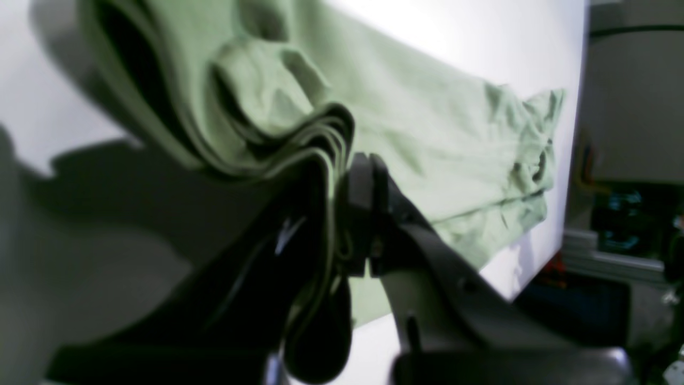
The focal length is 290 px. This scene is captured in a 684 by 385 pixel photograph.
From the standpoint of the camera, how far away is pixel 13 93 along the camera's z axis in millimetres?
85

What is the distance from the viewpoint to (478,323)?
0.05 meters

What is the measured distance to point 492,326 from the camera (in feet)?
0.18
